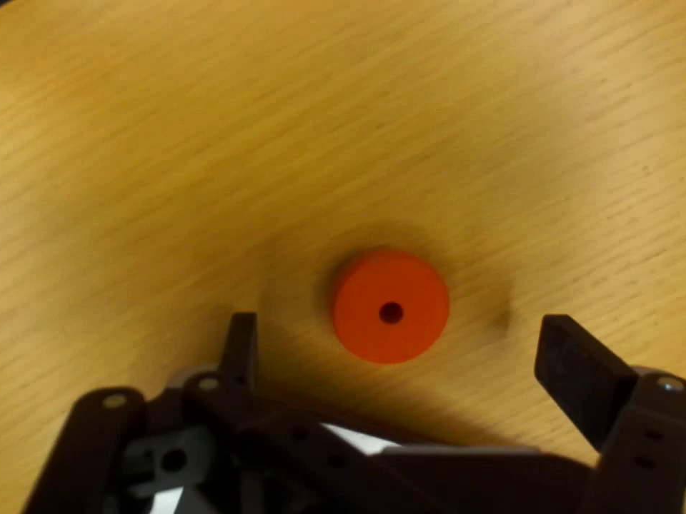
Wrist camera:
Operator: How far back is pixel (x=354, y=39) relative to pixel (x=536, y=462), as seen by the camera in cm? Roughly is fine. Leave out the unit.
Robot: 5
Operator: Pixel (x=106, y=173) — depth in cm? Roughly is fine. Leave out the unit.
Robot: 15
Operator: Report the depth value at pixel (x=635, y=355). I need it in cm. Roughly is fine. Leave out the unit.
Robot: 19
Operator: What's the distance from my viewpoint to pixel (x=299, y=91) in cm? Roughly is fine. Leave out the unit.
Robot: 15
Operator: How far away from the viewer does pixel (x=337, y=273) sit in cm? Roughly is fine. Leave out the unit.
Robot: 17
Operator: Report the depth value at pixel (x=674, y=154). I need it in cm. Roughly is fine. Leave out the unit.
Robot: 17
